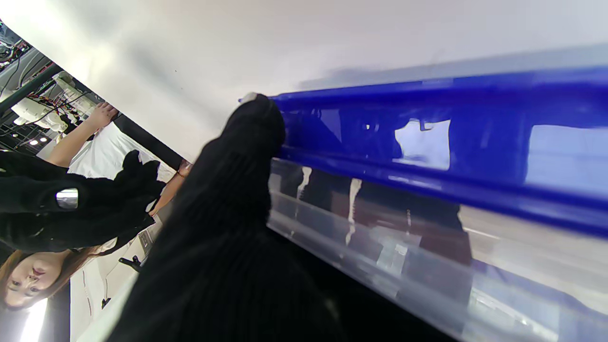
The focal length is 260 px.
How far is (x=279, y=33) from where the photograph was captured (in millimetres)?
115

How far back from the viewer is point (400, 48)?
90 millimetres

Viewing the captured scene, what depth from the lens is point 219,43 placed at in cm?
14.7

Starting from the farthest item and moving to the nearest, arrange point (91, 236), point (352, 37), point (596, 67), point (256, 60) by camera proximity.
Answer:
point (91, 236)
point (256, 60)
point (352, 37)
point (596, 67)

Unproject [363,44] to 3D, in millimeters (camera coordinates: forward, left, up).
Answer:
(97, -22, 46)

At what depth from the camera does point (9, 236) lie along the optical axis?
0.601 feet

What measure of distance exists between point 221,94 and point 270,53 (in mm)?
87

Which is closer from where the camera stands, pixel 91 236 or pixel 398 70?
pixel 398 70

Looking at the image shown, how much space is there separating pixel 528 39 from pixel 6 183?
30.1 centimetres

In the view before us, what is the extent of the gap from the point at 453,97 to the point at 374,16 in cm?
3.8

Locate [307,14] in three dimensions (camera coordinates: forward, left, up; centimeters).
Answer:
(10.0, -0.1, 5.9)

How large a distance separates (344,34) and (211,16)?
7.5cm

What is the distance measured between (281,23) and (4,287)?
4.436ft

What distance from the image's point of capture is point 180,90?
0.243 meters

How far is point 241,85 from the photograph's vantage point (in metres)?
0.173

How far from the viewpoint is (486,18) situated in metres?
0.069

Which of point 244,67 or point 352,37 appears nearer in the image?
point 352,37

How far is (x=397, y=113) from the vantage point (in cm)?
10.1

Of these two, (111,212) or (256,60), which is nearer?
(256,60)

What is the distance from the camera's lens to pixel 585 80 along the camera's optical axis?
6.6cm

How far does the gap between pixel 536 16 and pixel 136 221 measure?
0.921 feet

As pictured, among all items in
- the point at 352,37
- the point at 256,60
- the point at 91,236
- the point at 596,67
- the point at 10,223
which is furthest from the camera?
the point at 91,236

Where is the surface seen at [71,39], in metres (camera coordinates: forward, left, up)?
(0.311, 0.285, 0.157)
